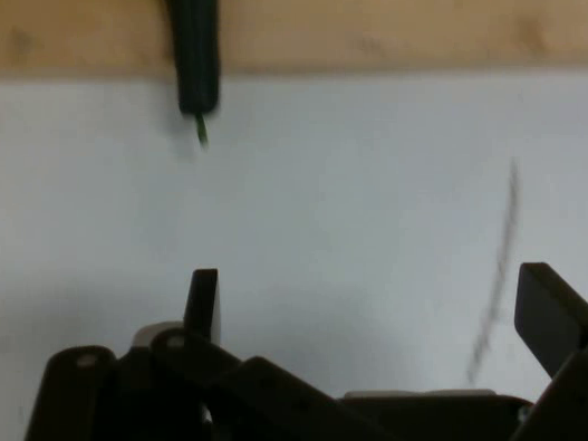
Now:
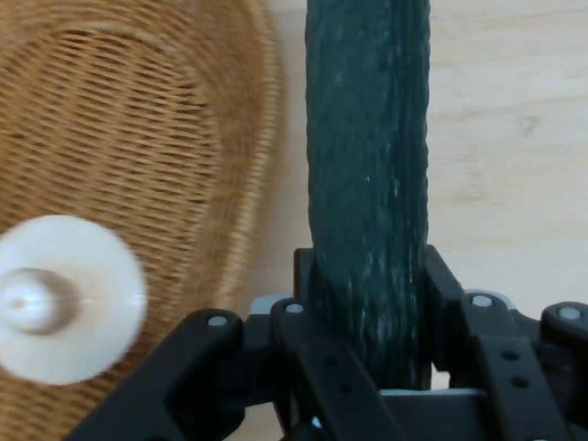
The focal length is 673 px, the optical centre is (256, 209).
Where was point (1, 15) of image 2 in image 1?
out of view
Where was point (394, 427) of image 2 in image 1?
on the gripper
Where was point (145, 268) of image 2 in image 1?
out of view
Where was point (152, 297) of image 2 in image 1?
out of view
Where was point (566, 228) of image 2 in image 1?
out of view
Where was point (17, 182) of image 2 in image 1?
out of view
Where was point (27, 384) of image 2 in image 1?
out of view
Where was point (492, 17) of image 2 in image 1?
out of view
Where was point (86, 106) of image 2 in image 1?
out of view
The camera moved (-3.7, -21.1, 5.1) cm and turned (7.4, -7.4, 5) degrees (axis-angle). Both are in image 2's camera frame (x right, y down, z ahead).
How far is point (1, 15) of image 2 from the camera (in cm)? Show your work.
Same point in image 1: out of view, so can't triangulate
Depth by eye: about 37.6 cm
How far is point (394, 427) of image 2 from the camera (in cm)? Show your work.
Same point in image 1: it moves with the camera, so can't triangulate
Depth by eye: about 10.0 cm
